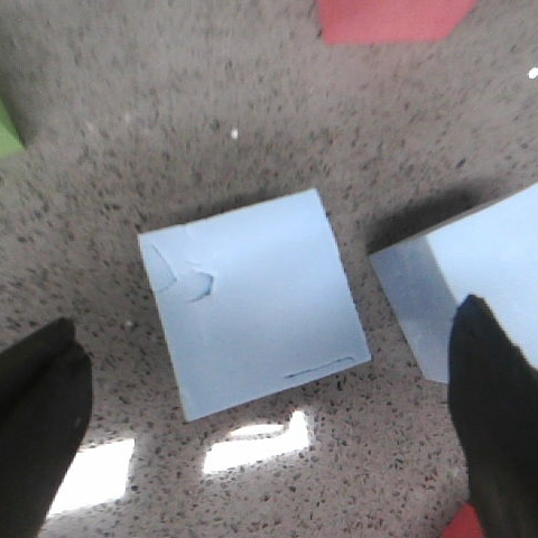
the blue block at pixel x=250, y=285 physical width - 6 cm
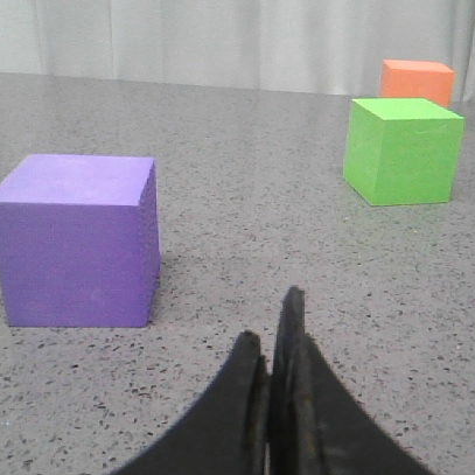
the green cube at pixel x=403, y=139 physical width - 8 cm
